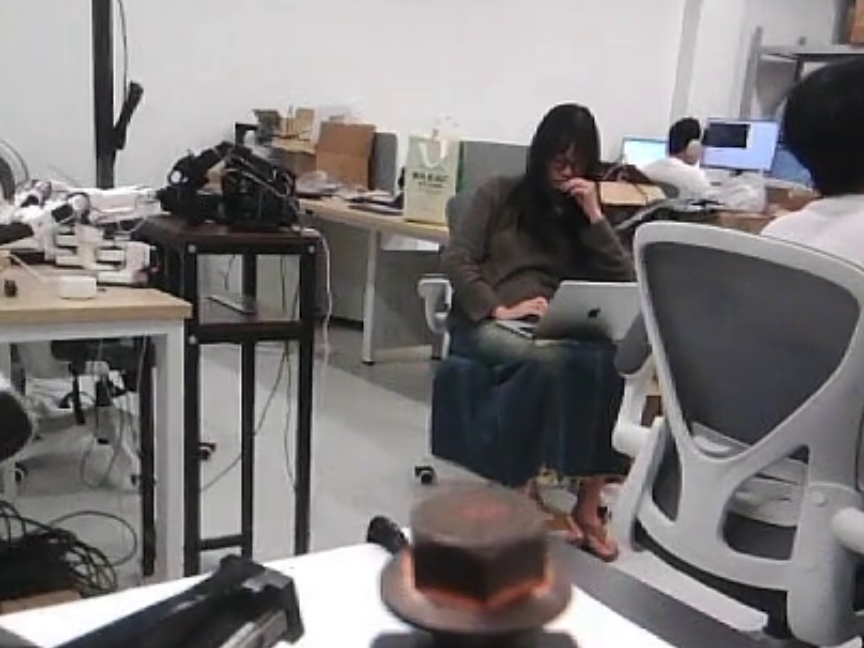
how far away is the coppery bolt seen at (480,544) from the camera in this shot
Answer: 10.6 cm
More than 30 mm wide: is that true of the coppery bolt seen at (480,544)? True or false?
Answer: False
